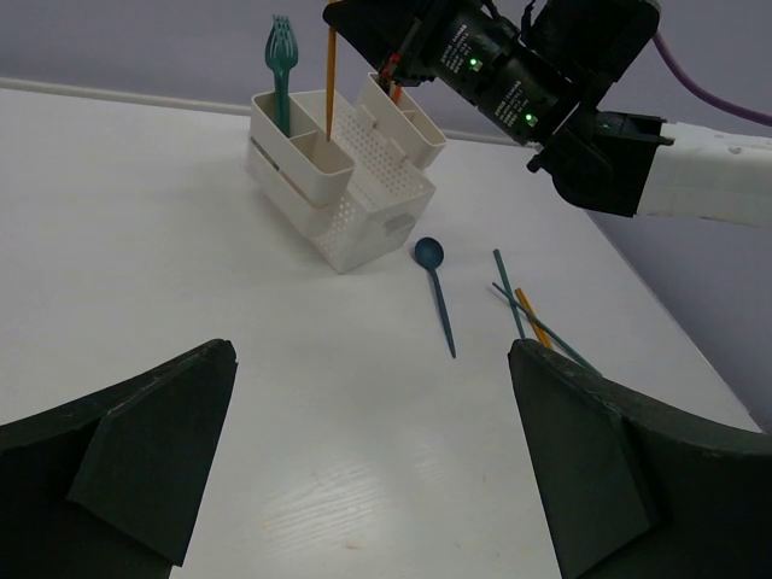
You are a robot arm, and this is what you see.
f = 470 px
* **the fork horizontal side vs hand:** left
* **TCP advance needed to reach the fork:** 39 cm
